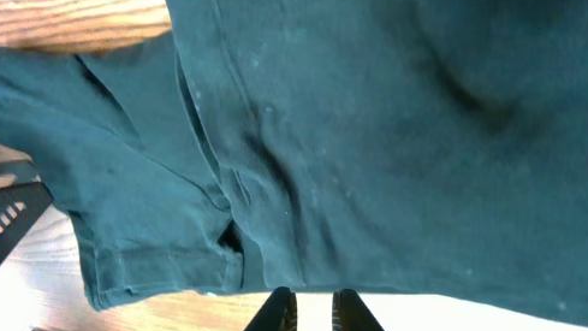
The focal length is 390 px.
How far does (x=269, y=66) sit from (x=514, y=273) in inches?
5.26

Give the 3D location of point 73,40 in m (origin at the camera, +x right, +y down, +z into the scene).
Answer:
(-0.128, -0.073, 0.232)

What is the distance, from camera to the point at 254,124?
17.4 centimetres

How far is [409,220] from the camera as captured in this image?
167 millimetres

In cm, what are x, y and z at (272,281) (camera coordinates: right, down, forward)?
(-1.1, 6.2, 21.0)

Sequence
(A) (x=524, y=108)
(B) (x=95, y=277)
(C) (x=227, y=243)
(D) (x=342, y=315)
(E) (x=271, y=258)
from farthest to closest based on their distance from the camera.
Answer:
(B) (x=95, y=277) > (C) (x=227, y=243) > (E) (x=271, y=258) > (A) (x=524, y=108) > (D) (x=342, y=315)

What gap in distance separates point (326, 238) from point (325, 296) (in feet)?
0.262

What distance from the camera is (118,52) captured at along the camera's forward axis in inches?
7.90

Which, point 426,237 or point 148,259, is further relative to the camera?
point 148,259

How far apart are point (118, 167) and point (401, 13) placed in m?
0.190

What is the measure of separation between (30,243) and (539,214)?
1.411ft

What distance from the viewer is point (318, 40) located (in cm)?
15.2

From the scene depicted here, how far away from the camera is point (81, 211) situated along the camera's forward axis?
0.293m

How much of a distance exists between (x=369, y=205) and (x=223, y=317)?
195mm

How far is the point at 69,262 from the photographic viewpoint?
0.375 m

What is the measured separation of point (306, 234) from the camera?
18.8 cm

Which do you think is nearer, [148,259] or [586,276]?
[586,276]

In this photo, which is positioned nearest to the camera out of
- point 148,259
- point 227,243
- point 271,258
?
point 271,258

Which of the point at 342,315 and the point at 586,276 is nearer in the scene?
the point at 342,315

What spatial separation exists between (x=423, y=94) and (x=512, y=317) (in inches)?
5.36

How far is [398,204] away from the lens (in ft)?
0.543

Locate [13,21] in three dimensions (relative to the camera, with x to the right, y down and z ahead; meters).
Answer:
(-0.172, -0.089, 0.246)

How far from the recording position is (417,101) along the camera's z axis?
0.480ft
